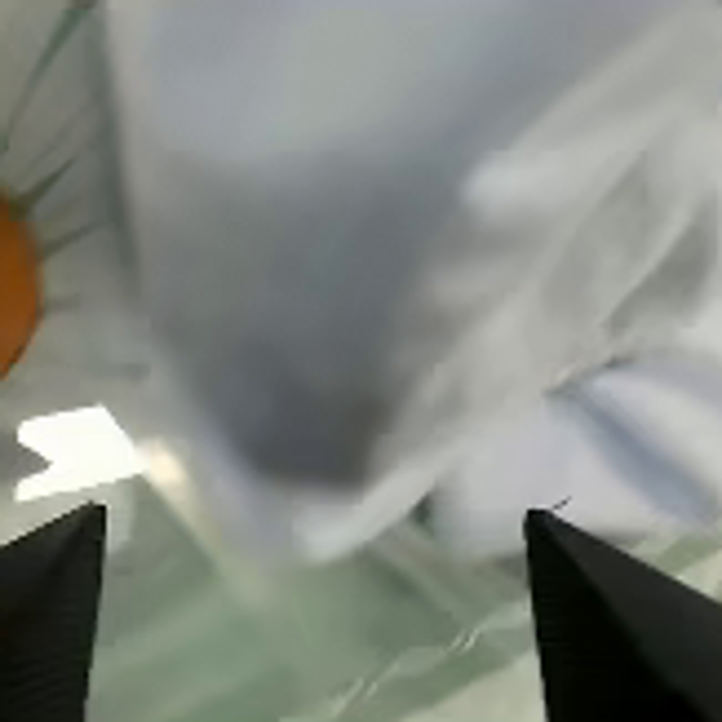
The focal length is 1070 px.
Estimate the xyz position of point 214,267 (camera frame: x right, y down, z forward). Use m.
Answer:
(-0.024, -0.016, 0.178)

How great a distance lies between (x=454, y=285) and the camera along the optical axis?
0.217 m

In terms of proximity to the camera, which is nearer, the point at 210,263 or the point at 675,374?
the point at 210,263

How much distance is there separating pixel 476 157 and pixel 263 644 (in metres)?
0.111

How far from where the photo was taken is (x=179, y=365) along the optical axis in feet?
0.594

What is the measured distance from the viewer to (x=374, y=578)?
9.58 inches

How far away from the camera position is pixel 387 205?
198mm

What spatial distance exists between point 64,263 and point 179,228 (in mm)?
20

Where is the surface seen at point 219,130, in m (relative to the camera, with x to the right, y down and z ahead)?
(-0.022, -0.036, 0.169)

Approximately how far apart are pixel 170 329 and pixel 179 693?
0.083m

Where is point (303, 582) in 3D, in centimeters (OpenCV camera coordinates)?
(-1.2, 4.8, 22.8)

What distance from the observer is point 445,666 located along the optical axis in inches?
10.98

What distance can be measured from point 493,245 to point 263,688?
0.108m

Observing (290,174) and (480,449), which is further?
(480,449)

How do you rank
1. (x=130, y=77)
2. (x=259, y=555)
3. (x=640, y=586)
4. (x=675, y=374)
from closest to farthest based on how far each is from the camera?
(x=640, y=586)
(x=130, y=77)
(x=259, y=555)
(x=675, y=374)

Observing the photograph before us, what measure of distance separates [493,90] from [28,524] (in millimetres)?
116

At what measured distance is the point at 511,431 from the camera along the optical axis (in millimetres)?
256

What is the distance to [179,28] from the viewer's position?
0.157 meters

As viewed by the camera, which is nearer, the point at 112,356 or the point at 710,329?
the point at 112,356

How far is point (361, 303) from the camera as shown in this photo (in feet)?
0.666

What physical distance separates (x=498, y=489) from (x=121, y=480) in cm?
11.0

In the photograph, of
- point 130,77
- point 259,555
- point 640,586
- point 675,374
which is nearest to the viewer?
point 640,586

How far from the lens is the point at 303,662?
23.8 cm
